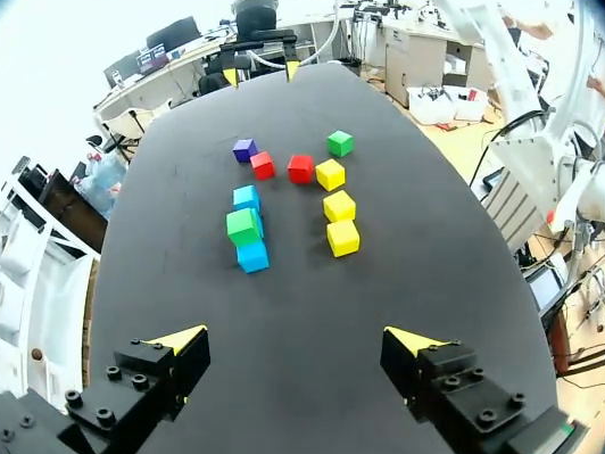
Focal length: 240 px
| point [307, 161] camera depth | 351 millimeters |
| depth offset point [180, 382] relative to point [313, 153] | -335 millimeters |
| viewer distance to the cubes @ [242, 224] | 261 millimeters |
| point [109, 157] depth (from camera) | 1492 millimeters |
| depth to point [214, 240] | 328 millimeters |
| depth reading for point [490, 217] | 285 millimeters |
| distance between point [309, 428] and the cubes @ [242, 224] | 233 millimeters |
